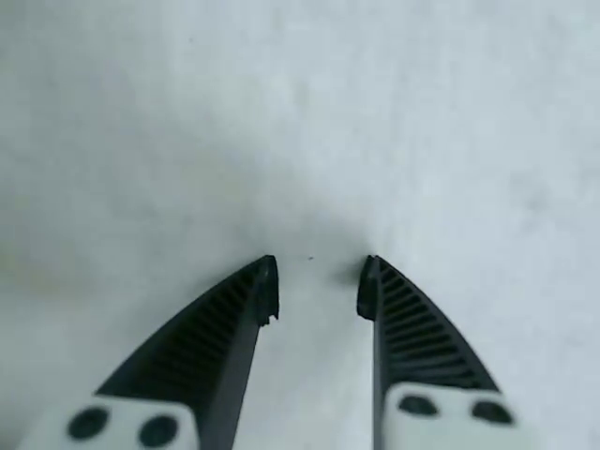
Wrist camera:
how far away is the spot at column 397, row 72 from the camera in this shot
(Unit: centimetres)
Measured from the camera, the spot at column 397, row 72 is 11.6 cm away.
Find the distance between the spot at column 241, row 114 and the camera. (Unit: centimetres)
From the look of it, the spot at column 241, row 114 is 11.4 cm from the camera.
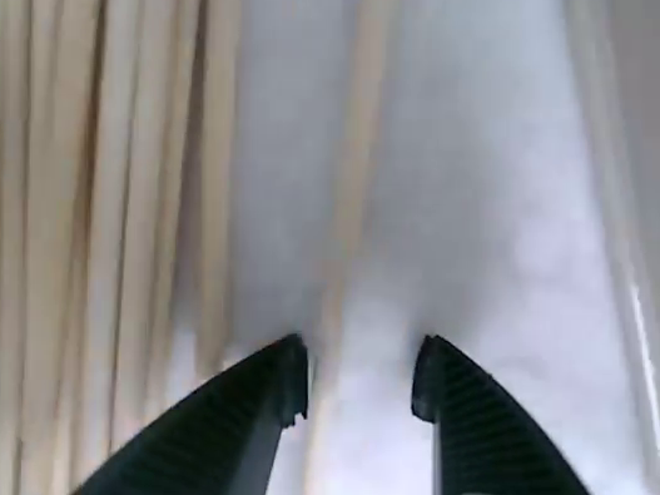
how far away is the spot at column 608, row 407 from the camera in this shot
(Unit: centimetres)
Measured from the camera, the spot at column 608, row 407 is 13.3 cm away.
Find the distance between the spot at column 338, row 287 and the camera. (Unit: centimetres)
From the look of it, the spot at column 338, row 287 is 12.2 cm from the camera.
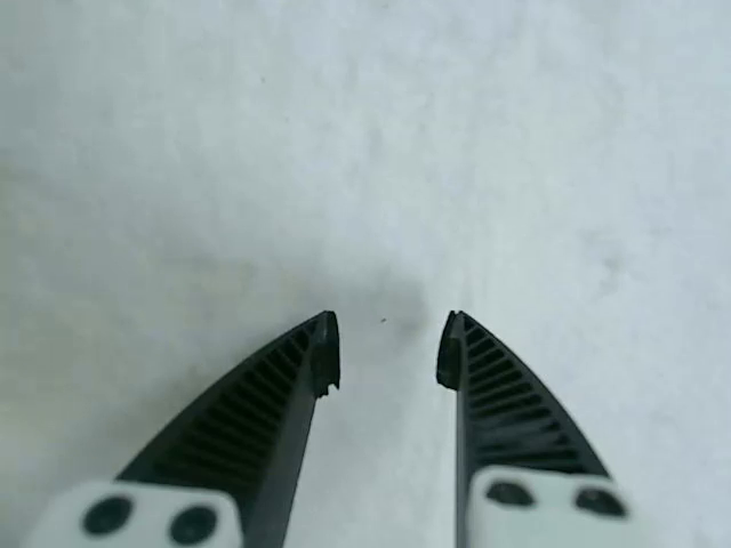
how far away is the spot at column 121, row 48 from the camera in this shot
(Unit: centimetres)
Measured from the camera, the spot at column 121, row 48 is 11.5 cm away.
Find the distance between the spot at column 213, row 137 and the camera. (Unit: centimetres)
From the look of it, the spot at column 213, row 137 is 12.1 cm from the camera.
